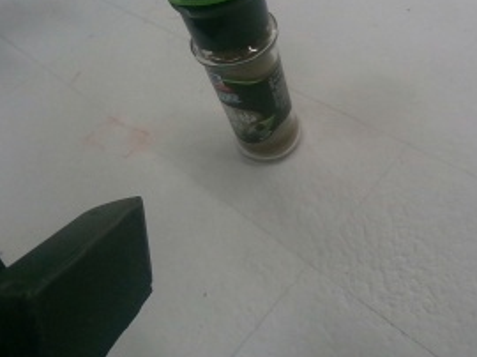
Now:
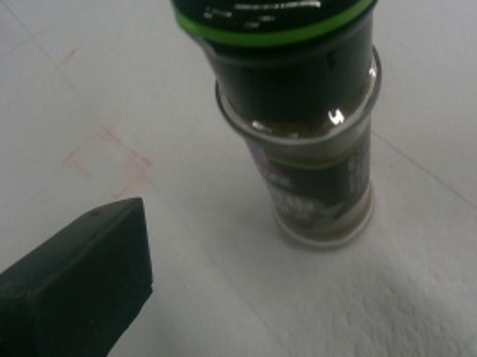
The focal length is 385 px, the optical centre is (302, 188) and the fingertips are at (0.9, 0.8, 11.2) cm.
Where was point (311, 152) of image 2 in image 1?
[245, 71]
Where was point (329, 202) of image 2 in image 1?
[265, 114]
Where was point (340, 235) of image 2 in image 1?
[280, 150]
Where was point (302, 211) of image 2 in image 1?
[250, 124]
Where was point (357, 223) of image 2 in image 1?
[290, 141]
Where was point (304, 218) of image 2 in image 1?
[252, 131]
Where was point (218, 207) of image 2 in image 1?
[199, 152]
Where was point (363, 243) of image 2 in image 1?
[297, 155]
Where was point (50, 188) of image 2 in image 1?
[75, 161]
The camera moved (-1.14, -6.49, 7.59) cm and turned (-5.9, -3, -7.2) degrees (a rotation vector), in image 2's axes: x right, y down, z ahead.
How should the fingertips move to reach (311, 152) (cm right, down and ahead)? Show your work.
In image 1: (245, 71)
Lens distortion: small
With the camera's turn undone = (245, 71) rotated by (5.9, 3, 7.2) degrees = (282, 22)
Shift in y = 22 − 152 = -130 px
Pixels from centre = 22 − 188 = -166 px
Depth = (focal length × move down − pixels from centre × move ahead) ÷ shift = (385 × (-6.49) − (-166) × 7.59) ÷ (-130) = (-2498.65 − (-1259.94)) ÷ (-130) = -1238.71 ÷ (-130) = 9.5 cm
Right of the camera = (x − centre x) × depth ÷ focal length = (311 − 302) × 9.5 ÷ 385 = 0.2 cm
Down from the camera = (y − centre y) × depth ÷ focal length = (152 − 188) × 9.5 ÷ 385 = -0.9 cm
Offset = (right, down, depth) − fingertips = (0.2, -0.9, 9.5) − (0.9, 0.8, 11.2) = (-0.7, -1.7, -1.7) cm
Between the fingers? no
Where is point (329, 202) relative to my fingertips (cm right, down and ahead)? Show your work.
In image 1: (265, 114)
Lens distortion: small
With the camera's turn undone = (265, 114) rotated by (5.9, 3, 7.2) degrees = (297, 69)
Shift in y = 69 − 202 = -133 px
Pixels from centre = 69 − 188 = -119 px
Depth = (focal length × move down − pixels from centre × move ahead) ÷ shift = (385 × (-6.49) − (-119) × 7.59) ÷ (-133) = (-2498.65 − (-903.21)) ÷ (-133) = -1595.44 ÷ (-133) = 12.0 cm
Right of the camera = (x − centre x) × depth ÷ focal length = (329 − 302) × 12.0 ÷ 385 = 0.8 cm
Down from the camera = (y − centre y) × depth ÷ focal length = (202 − 188) × 12.0 ÷ 385 = 0.4 cm
Offset = (right, down, depth) − fingertips = (0.8, 0.4, 12.0) − (0.9, 0.8, 11.2) = (-0.1, -0.4, 0.8) cm
Between the fingers? maybe
